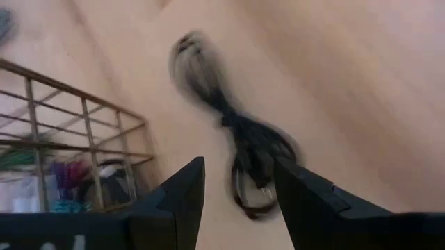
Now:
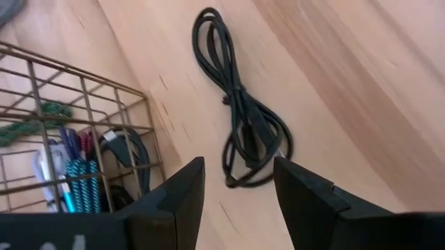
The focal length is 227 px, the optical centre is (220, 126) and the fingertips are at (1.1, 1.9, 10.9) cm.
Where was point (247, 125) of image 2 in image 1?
[251, 144]
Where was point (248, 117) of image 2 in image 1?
[250, 136]
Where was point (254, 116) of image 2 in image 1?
[256, 134]
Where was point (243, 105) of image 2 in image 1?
[245, 126]
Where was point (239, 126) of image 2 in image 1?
[243, 146]
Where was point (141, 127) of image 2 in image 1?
[139, 154]
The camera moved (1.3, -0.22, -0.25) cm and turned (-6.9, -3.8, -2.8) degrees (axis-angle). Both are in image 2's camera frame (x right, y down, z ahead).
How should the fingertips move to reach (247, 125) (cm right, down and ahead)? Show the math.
In image 1: (251, 144)
Lens distortion: small
Corrected for the turn = (251, 144) rotated by (6.9, 3.8, 2.8) degrees = (266, 119)
Parallax in x = 266 - 247 = 19 px
Pixels from centre = 266 - 220 = 46 px
Depth = (focal length · move right - pixels from centre · move ahead) / parallax = (227 · 1.3 - 46 · (-0.25)) / 19 = (295.1 - (-11.5)) / 19 = 306.6 / 19 = 16.1 cm
Right of the camera = (x - centre x) · depth / focal length = (247 - 220) · 16.1 / 227 = 1.9 cm
Down from the camera = (y - centre y) · depth / focal length = (125 - 126) · 16.1 / 227 = -0.1 cm
From the fingertips = (right, down, depth) - fingertips = (1.9, -0.1, 16.1) - (1.1, 1.9, 10.9) = (0.8, -2.0, 5.2) cm
If I closed now, would that point be between the fingertips? no
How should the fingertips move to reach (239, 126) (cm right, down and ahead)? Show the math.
In image 1: (243, 146)
Lens distortion: small
Corrected for the turn = (243, 146) rotated by (6.9, 3.8, 2.8) degrees = (258, 120)
Parallax in x = 258 - 239 = 19 px
Pixels from centre = 258 - 220 = 38 px
Depth = (focal length · move right - pixels from centre · move ahead) / parallax = (227 · 1.3 - 38 · (-0.25)) / 19 = (295.1 - (-9.5)) / 19 = 304.6 / 19 = 16.0 cm
Right of the camera = (x - centre x) · depth / focal length = (239 - 220) · 16.0 / 227 = 1.3 cm
Down from the camera = (y - centre y) · depth / focal length = (126 - 126) · 16.0 / 227 = 0.0 cm
From the fingertips = (right, down, depth) - fingertips = (1.3, 0.0, 16.0) - (1.1, 1.9, 10.9) = (0.2, -1.9, 5.1) cm
If I closed now, would that point be between the fingertips? no
